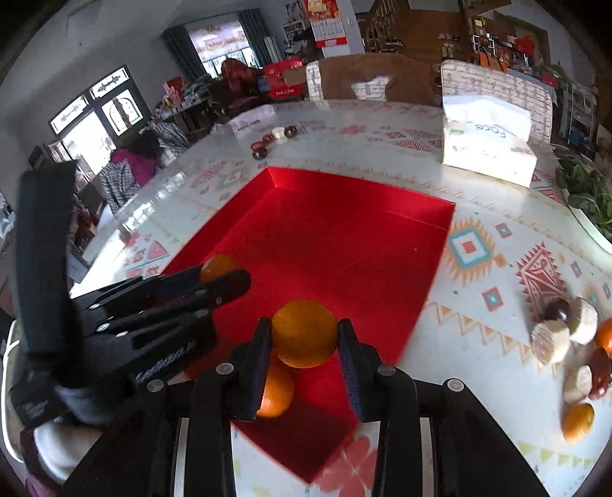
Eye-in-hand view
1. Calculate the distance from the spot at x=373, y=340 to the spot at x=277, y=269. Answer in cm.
11.0 cm
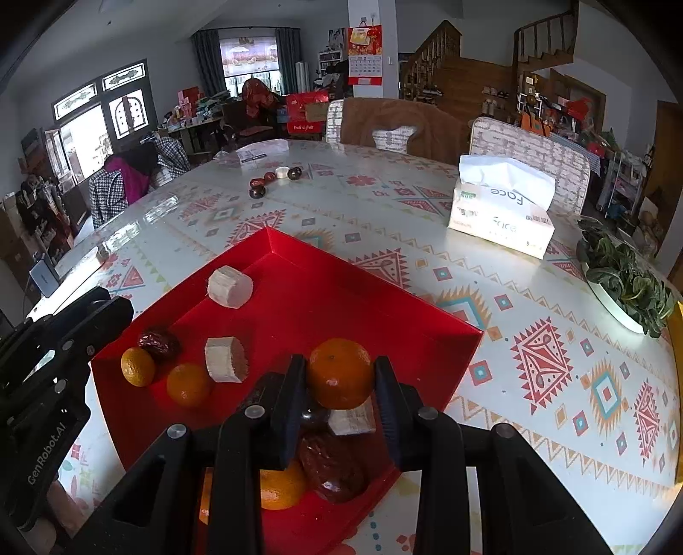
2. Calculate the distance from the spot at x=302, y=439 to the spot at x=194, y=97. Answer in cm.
454.9 cm
